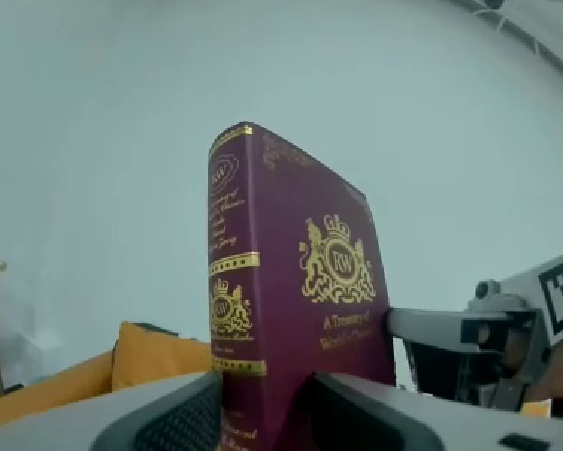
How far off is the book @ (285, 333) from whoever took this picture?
3.5 inches
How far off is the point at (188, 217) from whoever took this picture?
29.3 inches
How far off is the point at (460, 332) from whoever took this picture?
5.3 inches
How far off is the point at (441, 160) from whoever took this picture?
30.0 inches
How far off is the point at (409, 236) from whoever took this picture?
28.2 inches
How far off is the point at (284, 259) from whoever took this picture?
4.0 inches
